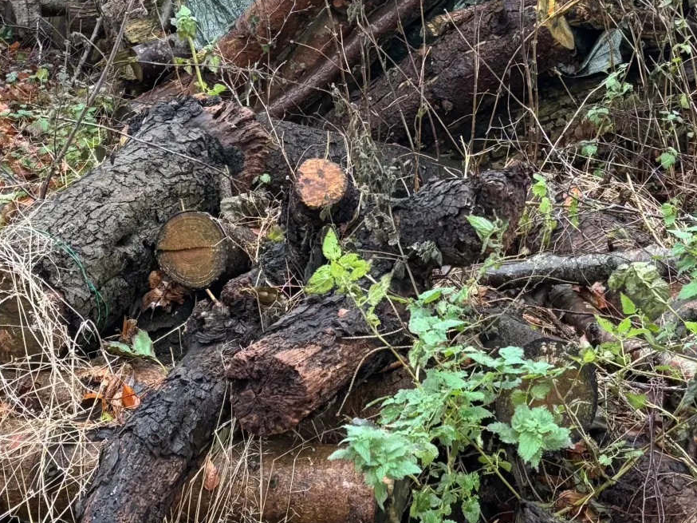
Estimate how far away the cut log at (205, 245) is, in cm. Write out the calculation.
Endpoints: (155, 244), (255, 244)
Physical span ≈ 37.2 cm
Span in the image = 255 − 155 = 100 px
Focal length ≈ 900 px
Depth = focal length × physical span ÷ span in the image = 900 × 37.2 ÷ 100 = 334.8 cm
